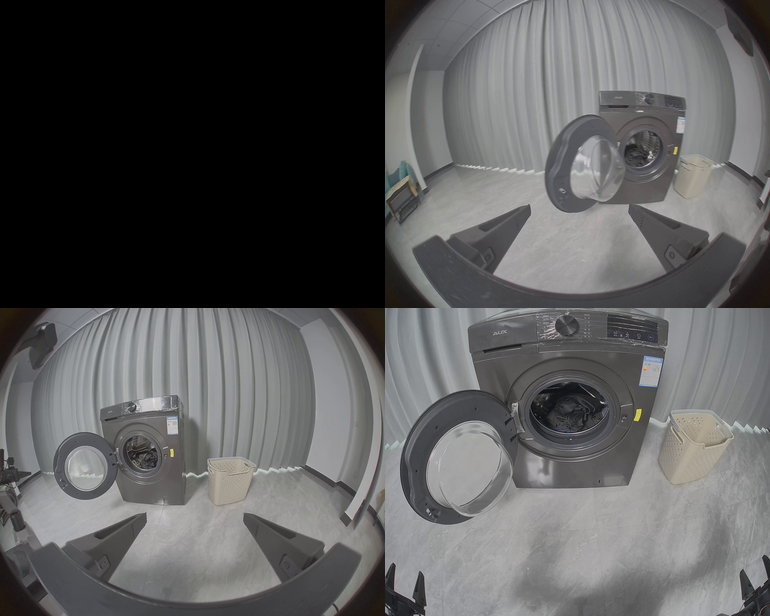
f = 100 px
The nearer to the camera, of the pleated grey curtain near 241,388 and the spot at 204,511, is the spot at 204,511.
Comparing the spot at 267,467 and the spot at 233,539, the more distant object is the spot at 267,467.
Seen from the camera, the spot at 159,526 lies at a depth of 659 millimeters.
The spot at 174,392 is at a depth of 976 millimeters.
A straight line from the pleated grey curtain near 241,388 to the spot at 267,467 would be 1133 millimeters long.
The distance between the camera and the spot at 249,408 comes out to 1047 millimeters.
